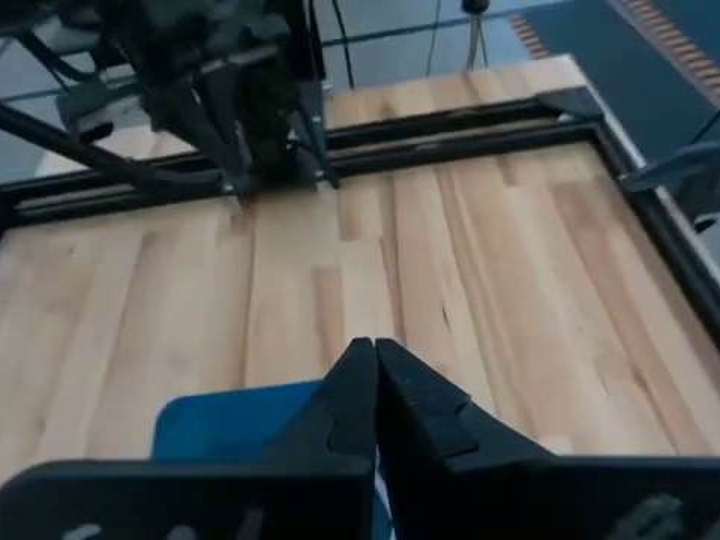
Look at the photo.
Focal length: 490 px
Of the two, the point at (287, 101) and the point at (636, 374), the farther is the point at (287, 101).
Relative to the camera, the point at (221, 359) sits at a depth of 44.2 cm.
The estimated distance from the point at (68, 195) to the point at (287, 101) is 32.1 cm.
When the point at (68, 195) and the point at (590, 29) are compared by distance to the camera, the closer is the point at (68, 195).
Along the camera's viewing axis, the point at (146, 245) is 54.3 cm out.
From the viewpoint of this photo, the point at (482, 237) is 49.8 cm away.
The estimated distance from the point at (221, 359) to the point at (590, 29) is 245.5 cm.
